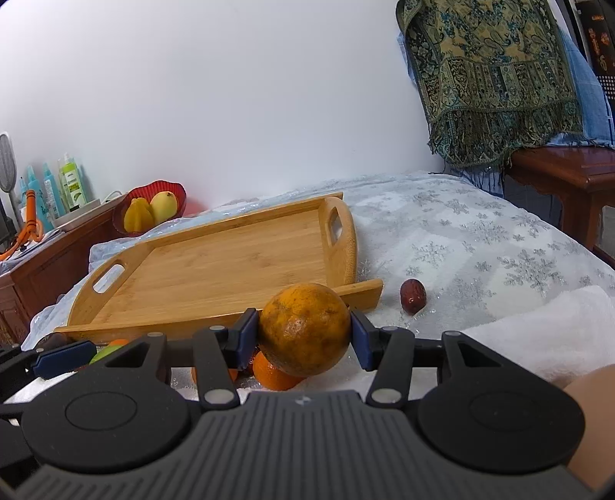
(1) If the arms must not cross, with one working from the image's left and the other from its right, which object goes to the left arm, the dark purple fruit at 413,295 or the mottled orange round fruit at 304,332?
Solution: The mottled orange round fruit
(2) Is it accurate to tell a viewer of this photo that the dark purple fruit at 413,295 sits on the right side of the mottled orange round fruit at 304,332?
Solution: Yes
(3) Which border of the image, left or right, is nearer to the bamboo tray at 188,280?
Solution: Left
